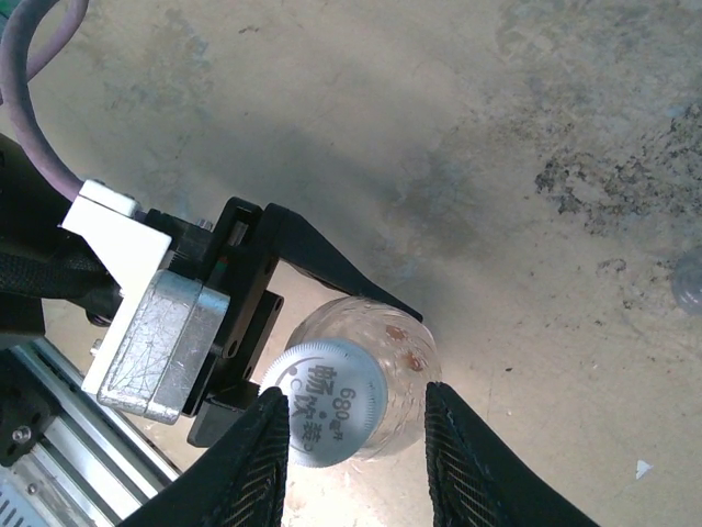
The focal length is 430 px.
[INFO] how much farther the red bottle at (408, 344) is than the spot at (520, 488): 12.5 cm
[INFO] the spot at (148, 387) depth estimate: 12.1 cm
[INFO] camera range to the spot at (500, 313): 34.9 cm
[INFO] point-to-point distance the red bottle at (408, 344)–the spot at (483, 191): 23.0 cm
